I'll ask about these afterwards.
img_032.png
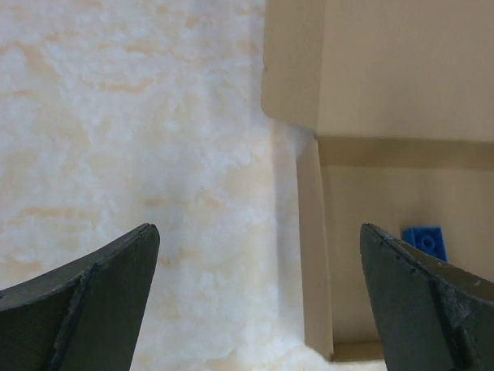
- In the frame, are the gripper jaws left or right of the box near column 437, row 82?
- left
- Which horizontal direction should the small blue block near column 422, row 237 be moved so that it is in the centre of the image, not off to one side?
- left
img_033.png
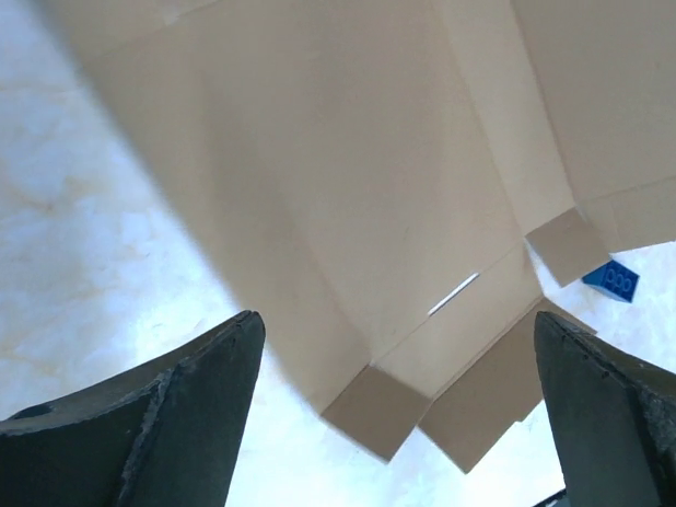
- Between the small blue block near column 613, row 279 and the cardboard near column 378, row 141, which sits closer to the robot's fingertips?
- the cardboard
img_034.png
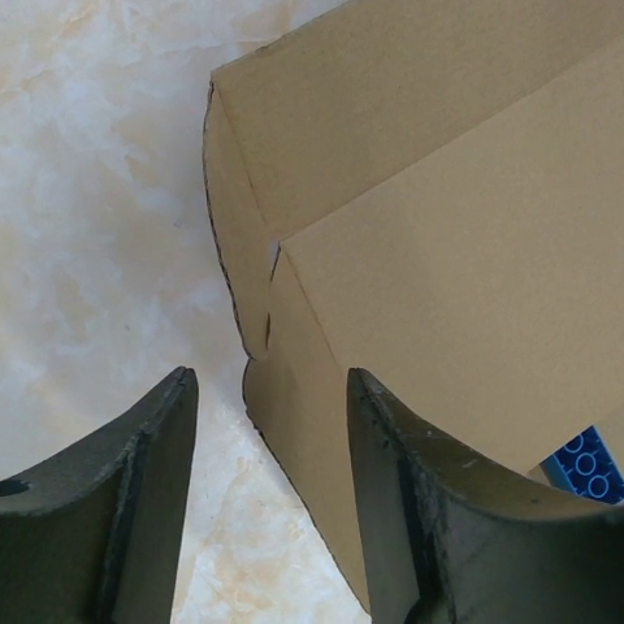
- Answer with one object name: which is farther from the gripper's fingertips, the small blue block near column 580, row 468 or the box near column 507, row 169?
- the small blue block
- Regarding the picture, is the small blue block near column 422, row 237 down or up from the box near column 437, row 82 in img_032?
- down
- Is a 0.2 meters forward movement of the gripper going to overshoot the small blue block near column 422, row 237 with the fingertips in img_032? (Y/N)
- Y
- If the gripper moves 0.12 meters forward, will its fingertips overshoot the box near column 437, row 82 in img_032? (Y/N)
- N
